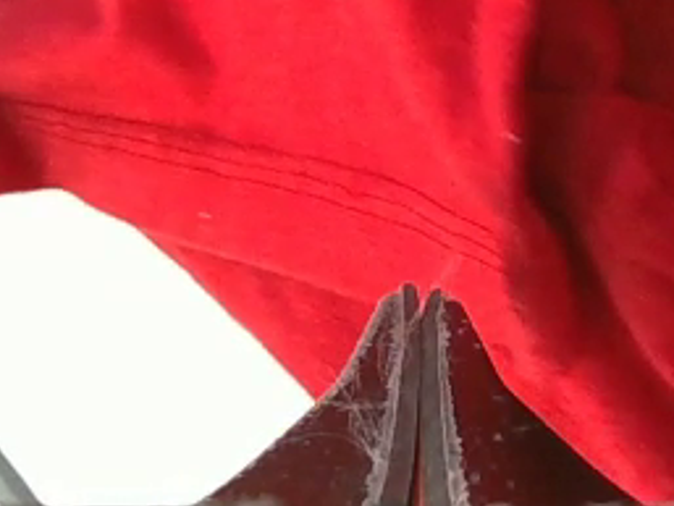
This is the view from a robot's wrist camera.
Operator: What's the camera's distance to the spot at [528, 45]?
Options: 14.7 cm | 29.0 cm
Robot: 14.7 cm
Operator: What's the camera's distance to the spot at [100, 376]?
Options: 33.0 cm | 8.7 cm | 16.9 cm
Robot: 33.0 cm
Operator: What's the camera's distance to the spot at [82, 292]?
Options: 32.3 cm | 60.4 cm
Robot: 32.3 cm
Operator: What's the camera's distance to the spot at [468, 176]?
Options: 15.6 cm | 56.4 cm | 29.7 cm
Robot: 15.6 cm
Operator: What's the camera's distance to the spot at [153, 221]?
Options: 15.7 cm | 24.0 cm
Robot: 24.0 cm
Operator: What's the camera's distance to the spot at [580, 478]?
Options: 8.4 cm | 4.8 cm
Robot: 8.4 cm
